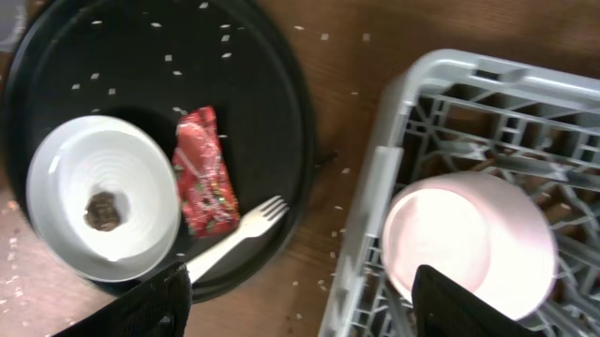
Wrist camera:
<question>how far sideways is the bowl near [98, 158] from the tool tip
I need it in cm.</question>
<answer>Left 23.2 centimetres</answer>
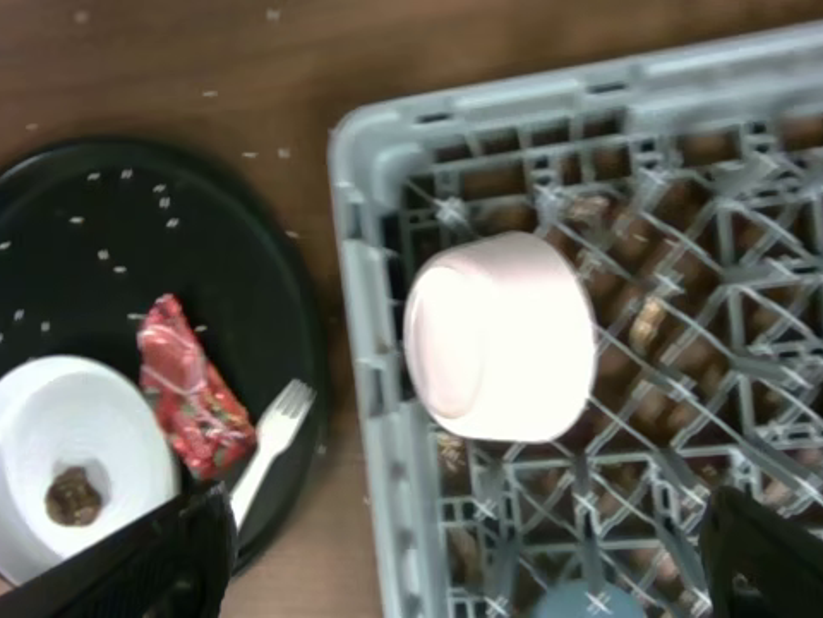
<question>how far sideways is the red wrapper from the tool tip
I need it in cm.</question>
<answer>Left 19.3 centimetres</answer>
